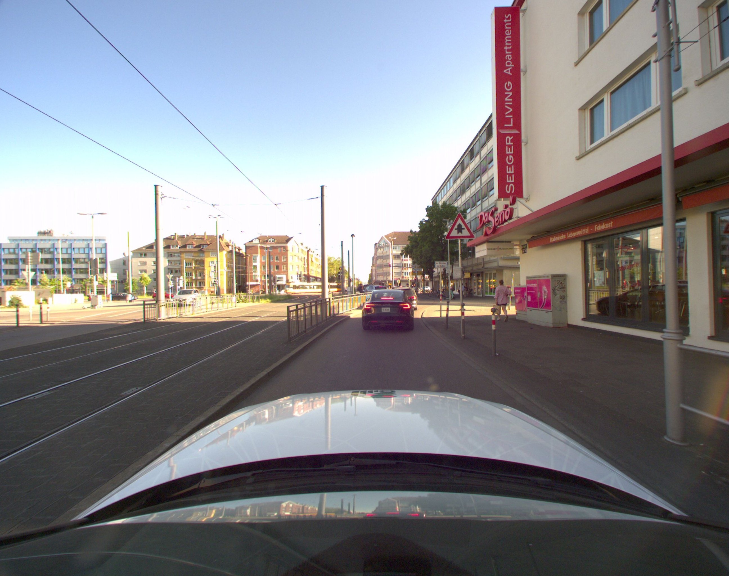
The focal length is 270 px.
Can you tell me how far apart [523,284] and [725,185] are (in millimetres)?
6842

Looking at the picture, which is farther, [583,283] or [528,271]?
[528,271]

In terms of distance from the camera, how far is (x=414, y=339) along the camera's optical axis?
7772 mm

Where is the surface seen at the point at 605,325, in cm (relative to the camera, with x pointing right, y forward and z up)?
(647, 748, -107)

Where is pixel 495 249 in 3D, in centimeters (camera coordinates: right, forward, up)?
(544, 1173, 159)

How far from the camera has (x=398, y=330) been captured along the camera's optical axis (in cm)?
942

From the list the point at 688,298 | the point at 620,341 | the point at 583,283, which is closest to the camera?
the point at 688,298

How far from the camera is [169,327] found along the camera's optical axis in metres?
10.6

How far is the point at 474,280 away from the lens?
3598cm

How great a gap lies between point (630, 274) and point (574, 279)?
546cm

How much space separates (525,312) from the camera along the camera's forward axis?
10674mm

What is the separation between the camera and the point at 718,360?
4831 mm

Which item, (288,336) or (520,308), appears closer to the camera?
(288,336)

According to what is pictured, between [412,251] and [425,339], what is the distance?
34.0 meters

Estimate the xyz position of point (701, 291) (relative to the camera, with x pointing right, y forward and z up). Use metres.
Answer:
(6.45, 5.30, -0.10)

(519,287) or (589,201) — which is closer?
(589,201)

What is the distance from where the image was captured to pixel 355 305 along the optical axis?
54.3ft

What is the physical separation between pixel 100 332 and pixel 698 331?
1637 centimetres

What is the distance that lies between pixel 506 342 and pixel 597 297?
4733mm

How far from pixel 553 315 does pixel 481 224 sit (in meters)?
4.41

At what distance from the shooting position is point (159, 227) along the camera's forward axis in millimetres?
13192

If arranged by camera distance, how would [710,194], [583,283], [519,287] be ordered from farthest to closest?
[519,287] > [583,283] > [710,194]

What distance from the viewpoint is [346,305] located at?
48.2 ft
